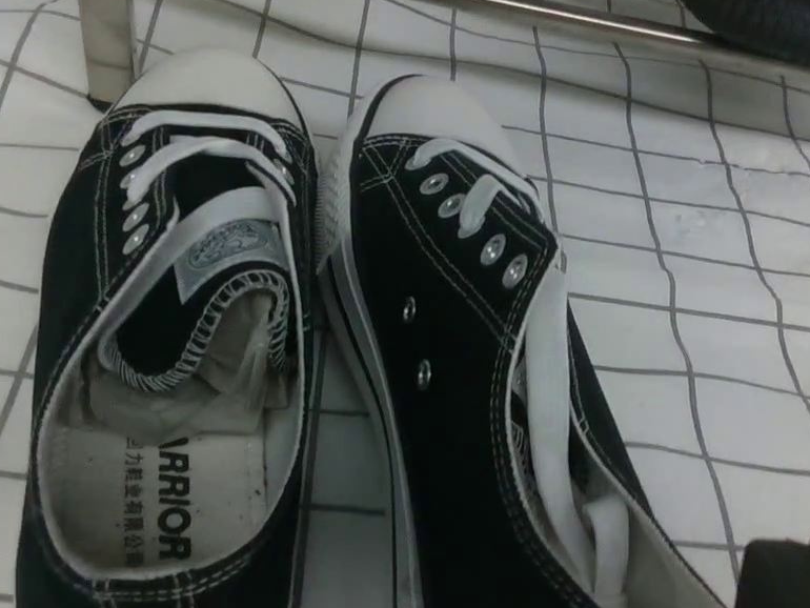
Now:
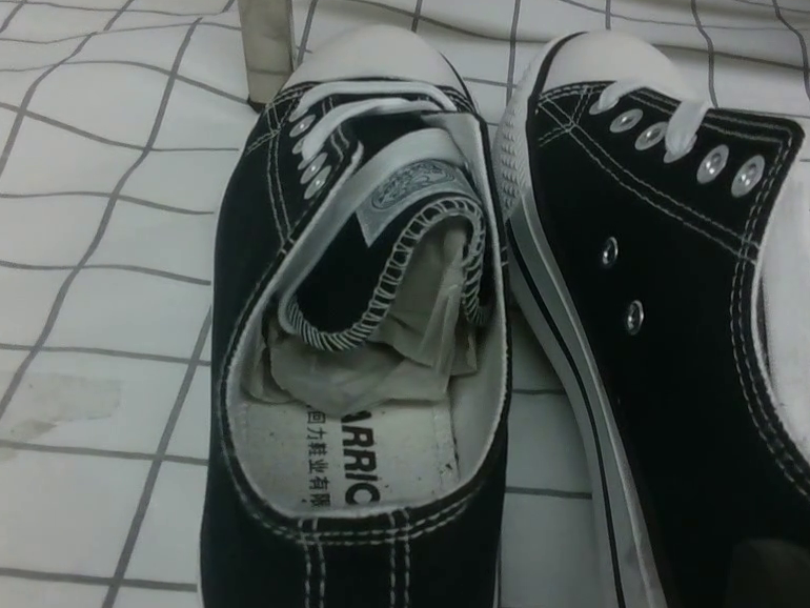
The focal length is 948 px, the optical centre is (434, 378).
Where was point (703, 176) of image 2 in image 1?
[485, 258]
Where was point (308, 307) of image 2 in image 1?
[126, 350]
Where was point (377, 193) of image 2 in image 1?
[194, 249]
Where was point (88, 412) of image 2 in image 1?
out of view
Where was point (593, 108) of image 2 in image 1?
[409, 163]
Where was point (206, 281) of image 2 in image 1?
[35, 290]
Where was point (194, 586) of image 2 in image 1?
[11, 599]
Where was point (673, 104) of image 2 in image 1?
[474, 176]
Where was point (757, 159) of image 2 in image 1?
[523, 257]
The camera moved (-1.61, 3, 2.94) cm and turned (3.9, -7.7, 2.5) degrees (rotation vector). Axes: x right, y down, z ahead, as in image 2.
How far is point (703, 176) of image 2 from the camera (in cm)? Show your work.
Same point in image 1: (485, 258)
Lens distortion: small
With the camera's turn undone = (485, 258) rotated by (-3.9, 7.7, -2.5) degrees = (610, 317)
Shift in y = 317 − 176 = 141 px
Pixels from centre = 317 − 378 = -61 px
Depth = (focal length × move down − pixels from centre × move ahead) ÷ shift = (948 × 3 − (-61) × 2.94) ÷ 141 = (2844 − (-179.34)) ÷ 141 = 3023.34 ÷ 141 = 21.4 cm
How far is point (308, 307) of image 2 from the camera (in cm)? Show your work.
Same point in image 1: (126, 350)
Lens distortion: small
With the camera's turn undone = (126, 350) rotated by (-3.9, 7.7, -2.5) degrees = (262, 425)
Shift in y = 425 − 307 = 118 px
Pixels from centre = 425 − 378 = 47 px
Depth = (focal length × move down − pixels from centre × move ahead) ÷ shift = (948 × 3 − 47 × 2.94) ÷ 118 = (2844 − 138.18) ÷ 118 = 2705.82 ÷ 118 = 22.9 cm
